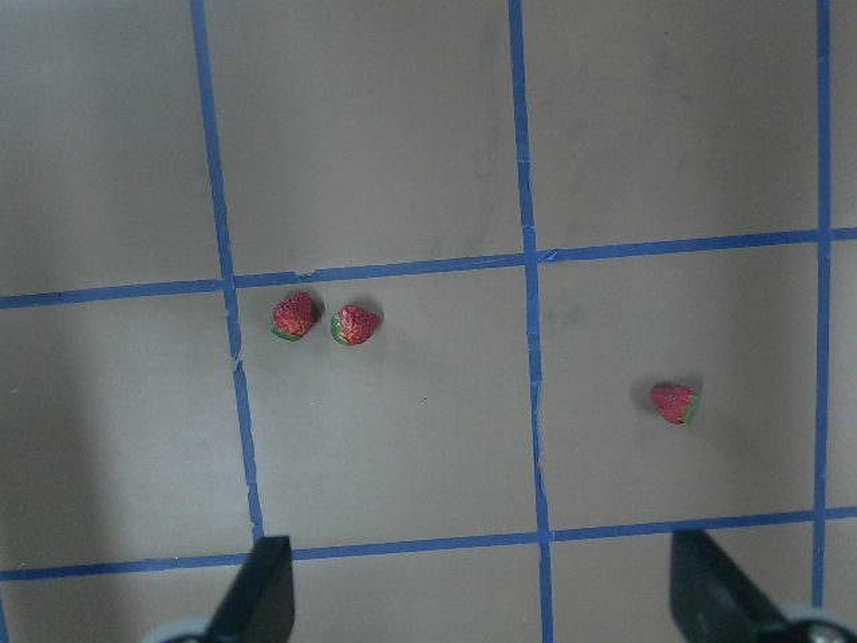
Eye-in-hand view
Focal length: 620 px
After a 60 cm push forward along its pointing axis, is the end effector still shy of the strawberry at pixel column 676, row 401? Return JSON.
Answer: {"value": false}
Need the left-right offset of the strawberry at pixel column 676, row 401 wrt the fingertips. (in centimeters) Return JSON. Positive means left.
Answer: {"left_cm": -17.8}
